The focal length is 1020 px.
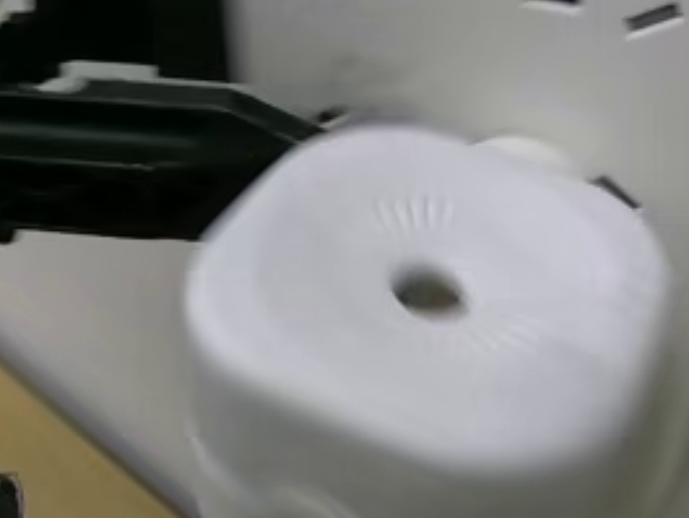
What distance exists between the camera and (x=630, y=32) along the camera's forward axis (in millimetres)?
156

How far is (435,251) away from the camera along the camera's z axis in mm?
134

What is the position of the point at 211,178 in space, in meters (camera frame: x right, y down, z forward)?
(-0.021, -0.012, 0.160)

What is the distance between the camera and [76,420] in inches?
18.61

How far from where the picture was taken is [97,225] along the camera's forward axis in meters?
0.171

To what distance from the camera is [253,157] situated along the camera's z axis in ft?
0.520

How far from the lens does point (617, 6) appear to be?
0.512 ft

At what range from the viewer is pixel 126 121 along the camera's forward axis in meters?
0.165

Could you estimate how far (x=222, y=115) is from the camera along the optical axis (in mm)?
163

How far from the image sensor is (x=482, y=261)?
132 millimetres
